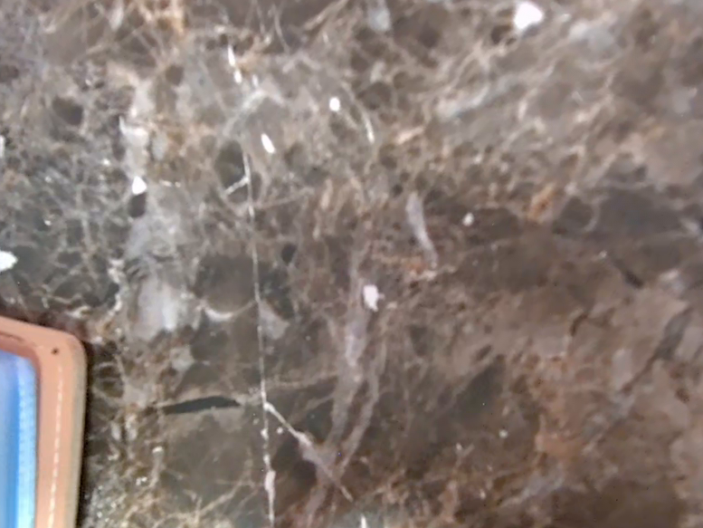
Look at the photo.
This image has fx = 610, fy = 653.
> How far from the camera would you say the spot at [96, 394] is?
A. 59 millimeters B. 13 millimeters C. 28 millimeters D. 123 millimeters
D. 123 millimeters
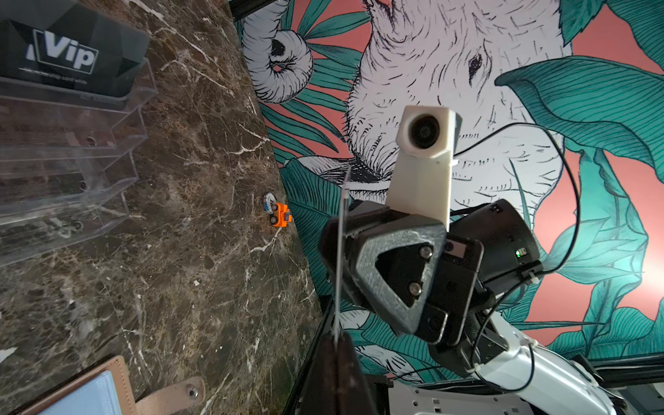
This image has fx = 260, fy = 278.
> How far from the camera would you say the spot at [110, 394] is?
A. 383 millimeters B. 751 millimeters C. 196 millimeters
C. 196 millimeters
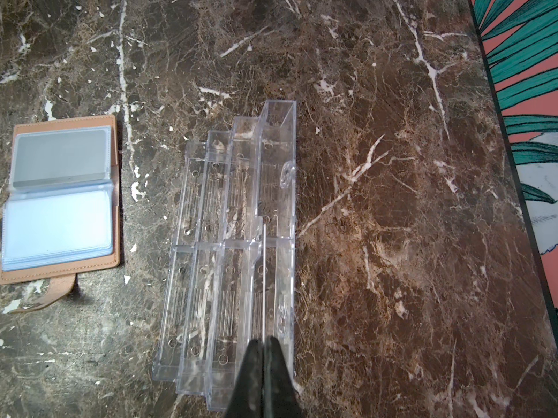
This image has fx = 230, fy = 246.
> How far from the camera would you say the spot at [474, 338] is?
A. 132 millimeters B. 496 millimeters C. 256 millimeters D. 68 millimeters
C. 256 millimeters
